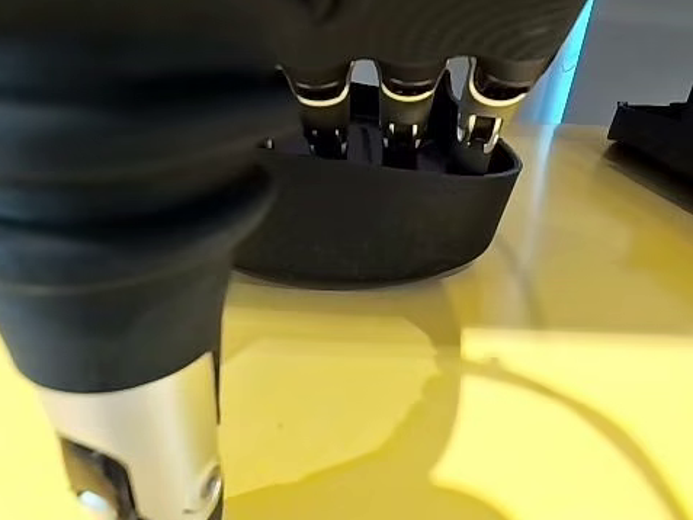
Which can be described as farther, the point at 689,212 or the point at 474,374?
the point at 689,212

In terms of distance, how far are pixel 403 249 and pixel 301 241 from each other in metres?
0.037

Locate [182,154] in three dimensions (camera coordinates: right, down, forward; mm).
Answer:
(-19, -12, 55)

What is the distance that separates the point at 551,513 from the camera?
103 millimetres

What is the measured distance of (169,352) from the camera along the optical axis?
68mm

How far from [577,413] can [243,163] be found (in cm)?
11.2

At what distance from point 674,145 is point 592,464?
0.298 m

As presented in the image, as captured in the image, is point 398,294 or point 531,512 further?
point 398,294

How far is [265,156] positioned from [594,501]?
0.130 metres

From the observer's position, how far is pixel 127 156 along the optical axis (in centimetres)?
5.2

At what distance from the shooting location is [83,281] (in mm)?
56

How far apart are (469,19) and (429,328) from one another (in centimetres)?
9.7

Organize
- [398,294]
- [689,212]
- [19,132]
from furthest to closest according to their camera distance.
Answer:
1. [689,212]
2. [398,294]
3. [19,132]

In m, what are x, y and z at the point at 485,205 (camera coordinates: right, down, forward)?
(0.050, -0.019, 0.161)

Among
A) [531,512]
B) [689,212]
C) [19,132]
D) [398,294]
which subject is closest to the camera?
[19,132]

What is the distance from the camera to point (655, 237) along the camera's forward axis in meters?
0.233

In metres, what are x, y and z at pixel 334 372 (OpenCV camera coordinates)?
(-0.003, 0.034, 0.136)

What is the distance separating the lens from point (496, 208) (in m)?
0.164

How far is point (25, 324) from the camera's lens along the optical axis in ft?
0.202

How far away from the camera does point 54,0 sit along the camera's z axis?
0.043m

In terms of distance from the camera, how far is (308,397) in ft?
0.424

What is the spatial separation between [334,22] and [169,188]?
0.133ft
